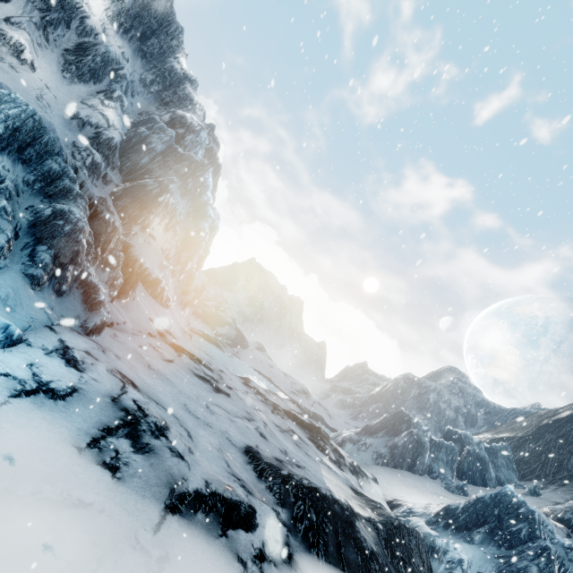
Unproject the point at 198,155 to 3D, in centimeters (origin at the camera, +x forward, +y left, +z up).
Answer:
(3047, 938, 1395)

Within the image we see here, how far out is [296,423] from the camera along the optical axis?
21016 mm

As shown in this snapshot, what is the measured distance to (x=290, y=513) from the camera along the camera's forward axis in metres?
8.30

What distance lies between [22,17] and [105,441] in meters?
27.0

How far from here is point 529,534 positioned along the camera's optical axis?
53.6 ft

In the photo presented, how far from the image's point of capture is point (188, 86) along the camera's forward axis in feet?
112

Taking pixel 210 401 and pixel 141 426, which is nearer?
pixel 141 426

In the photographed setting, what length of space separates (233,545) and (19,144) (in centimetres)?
1313

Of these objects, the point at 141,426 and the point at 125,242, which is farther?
the point at 125,242

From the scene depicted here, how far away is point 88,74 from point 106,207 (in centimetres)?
1770

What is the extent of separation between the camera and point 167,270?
25.5 meters

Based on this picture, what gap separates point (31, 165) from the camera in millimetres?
9805

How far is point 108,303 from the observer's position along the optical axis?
1335cm

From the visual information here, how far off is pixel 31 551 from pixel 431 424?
7643cm

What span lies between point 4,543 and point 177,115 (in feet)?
114

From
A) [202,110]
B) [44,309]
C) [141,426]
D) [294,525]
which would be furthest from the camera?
[202,110]

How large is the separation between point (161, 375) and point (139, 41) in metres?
36.0

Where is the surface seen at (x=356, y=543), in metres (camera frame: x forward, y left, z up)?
(9.34, -2.29, -8.36)

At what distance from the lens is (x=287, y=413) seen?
21547 millimetres

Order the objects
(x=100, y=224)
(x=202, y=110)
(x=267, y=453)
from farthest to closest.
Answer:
(x=202, y=110)
(x=100, y=224)
(x=267, y=453)

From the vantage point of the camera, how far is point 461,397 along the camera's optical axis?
75.3 m

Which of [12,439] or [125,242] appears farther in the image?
[125,242]

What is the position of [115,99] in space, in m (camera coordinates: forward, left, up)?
(23.75, 14.14, 15.47)
